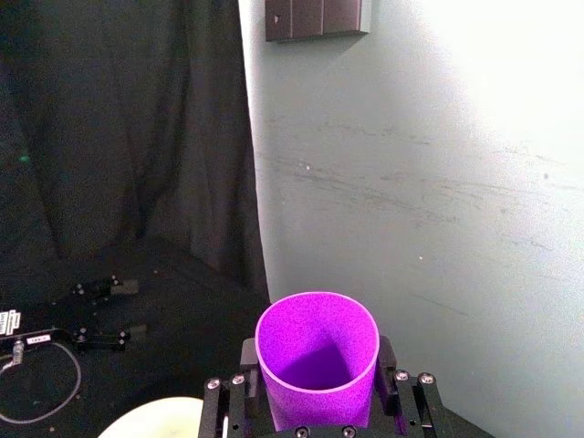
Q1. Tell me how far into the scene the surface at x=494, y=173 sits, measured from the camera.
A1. 606 millimetres.

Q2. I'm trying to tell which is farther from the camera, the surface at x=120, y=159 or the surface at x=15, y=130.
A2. The surface at x=120, y=159.

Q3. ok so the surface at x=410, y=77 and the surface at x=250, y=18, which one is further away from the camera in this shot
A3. The surface at x=250, y=18.

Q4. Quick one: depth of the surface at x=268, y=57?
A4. 895 millimetres.

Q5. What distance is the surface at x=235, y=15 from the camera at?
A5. 869 millimetres.

